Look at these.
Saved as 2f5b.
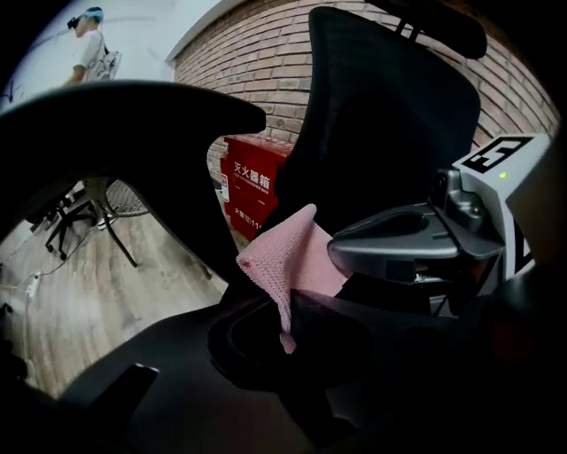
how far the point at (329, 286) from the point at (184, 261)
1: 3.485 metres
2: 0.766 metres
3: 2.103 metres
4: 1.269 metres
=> 2
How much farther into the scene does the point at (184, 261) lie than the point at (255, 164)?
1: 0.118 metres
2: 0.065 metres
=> 1
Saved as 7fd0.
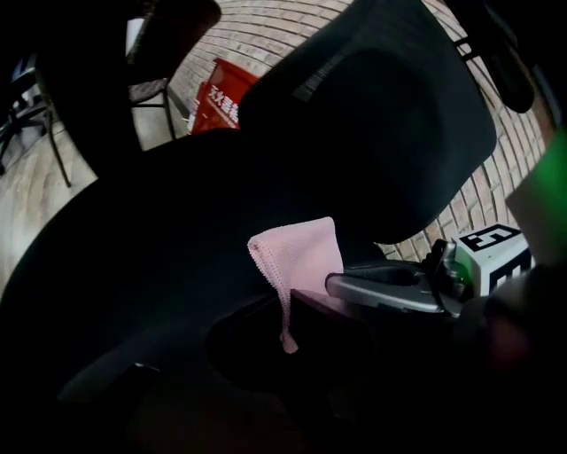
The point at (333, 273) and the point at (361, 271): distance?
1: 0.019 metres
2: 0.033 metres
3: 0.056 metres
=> 2
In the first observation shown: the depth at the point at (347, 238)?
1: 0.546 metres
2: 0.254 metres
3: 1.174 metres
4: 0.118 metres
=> 4
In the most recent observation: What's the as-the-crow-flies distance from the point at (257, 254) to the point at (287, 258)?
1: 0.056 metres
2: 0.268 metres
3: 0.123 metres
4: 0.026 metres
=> 4
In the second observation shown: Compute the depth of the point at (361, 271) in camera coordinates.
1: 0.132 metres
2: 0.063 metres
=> 1
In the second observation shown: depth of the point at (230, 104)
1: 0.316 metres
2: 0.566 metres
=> 1
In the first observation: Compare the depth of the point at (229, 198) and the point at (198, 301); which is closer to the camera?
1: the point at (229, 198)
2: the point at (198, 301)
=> 2
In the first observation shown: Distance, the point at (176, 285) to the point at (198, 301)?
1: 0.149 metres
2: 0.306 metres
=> 1
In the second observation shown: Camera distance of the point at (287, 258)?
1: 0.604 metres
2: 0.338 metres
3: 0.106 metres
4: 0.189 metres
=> 3
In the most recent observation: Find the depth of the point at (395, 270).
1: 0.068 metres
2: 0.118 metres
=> 2
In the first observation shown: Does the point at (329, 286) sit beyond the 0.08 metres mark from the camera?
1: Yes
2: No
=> 1
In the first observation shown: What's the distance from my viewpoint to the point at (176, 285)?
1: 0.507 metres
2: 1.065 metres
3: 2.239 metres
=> 1
